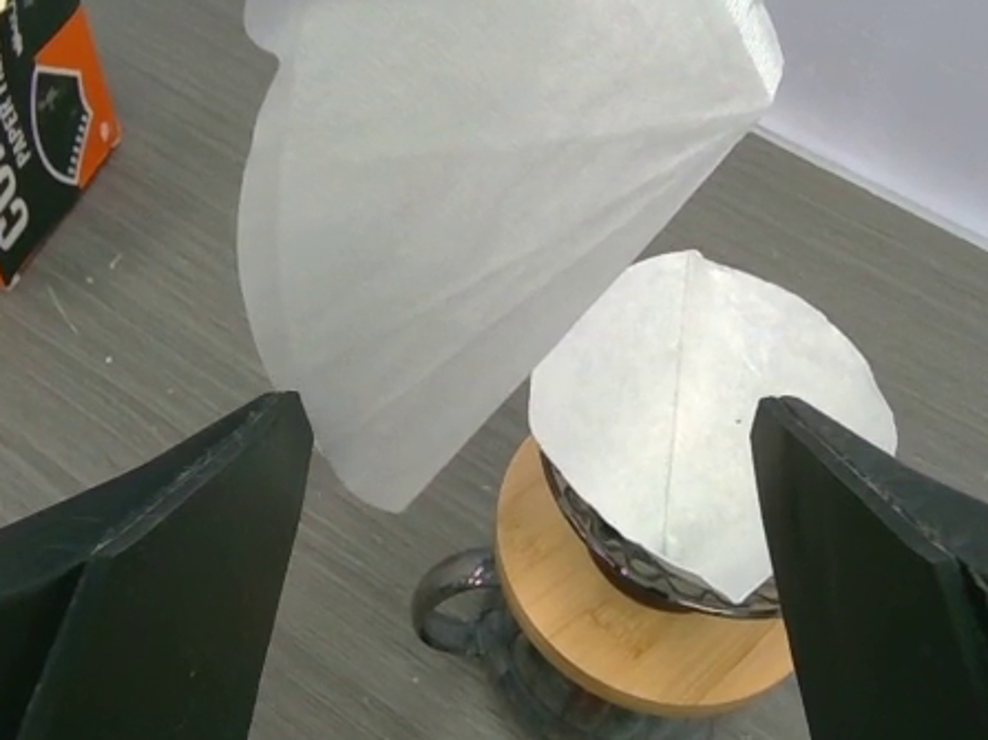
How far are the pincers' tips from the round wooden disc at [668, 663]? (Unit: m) The gap is 0.183 meters.
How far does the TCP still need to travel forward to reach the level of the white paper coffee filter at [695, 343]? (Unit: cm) That'd be 9.0 centimeters.
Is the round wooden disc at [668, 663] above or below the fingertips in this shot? The round wooden disc at [668, 663] appears below the fingertips in the shot.
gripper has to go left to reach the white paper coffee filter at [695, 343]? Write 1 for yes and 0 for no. 0
